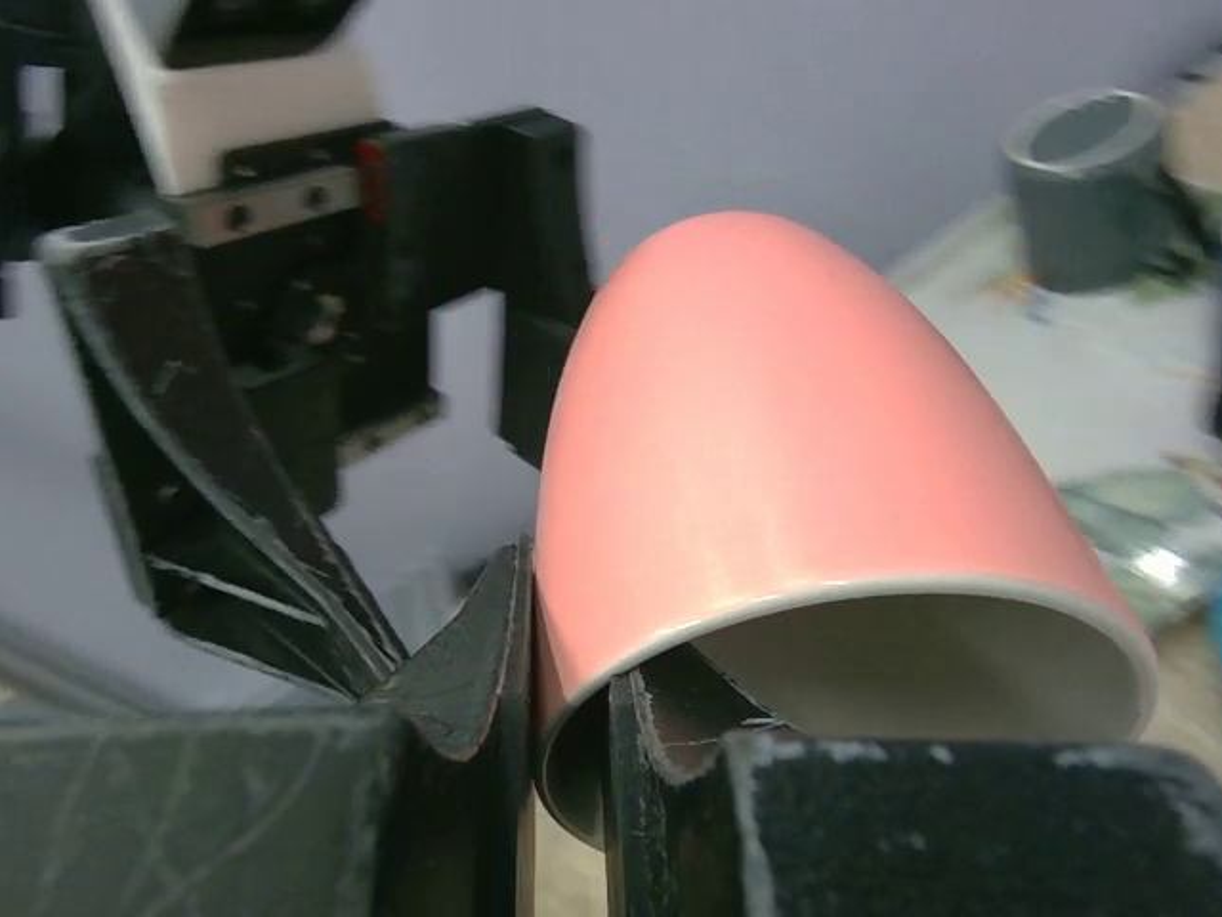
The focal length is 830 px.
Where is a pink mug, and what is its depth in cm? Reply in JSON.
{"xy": [802, 520], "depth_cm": 9.3}
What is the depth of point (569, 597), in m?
0.104
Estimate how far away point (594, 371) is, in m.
0.133
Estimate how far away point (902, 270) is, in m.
0.600
